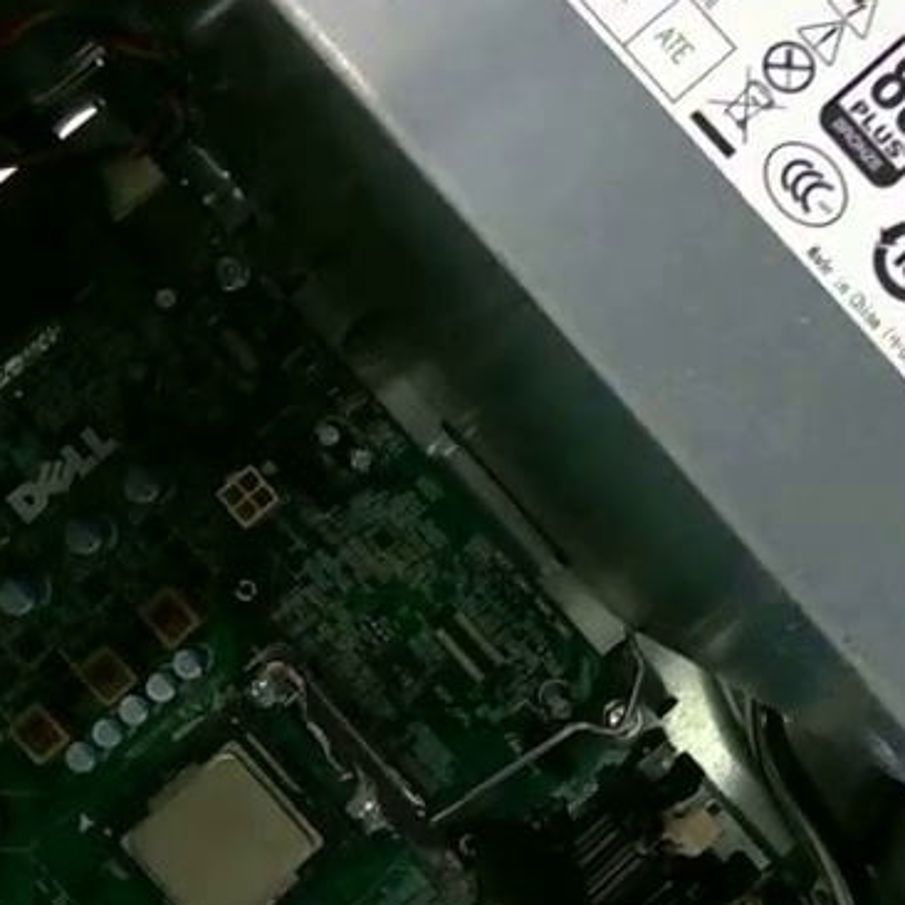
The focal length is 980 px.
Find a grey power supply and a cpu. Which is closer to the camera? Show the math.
Grey power supply: pixel (787, 176), depth ~ 8.2 cm
Cpu: pixel (221, 839), depth ~ 20.8 cm
Compare the depths: 8.2 < 20.8
Closer to the camera: grey power supply
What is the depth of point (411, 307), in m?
0.140
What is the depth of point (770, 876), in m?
0.220
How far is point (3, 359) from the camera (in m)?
0.215
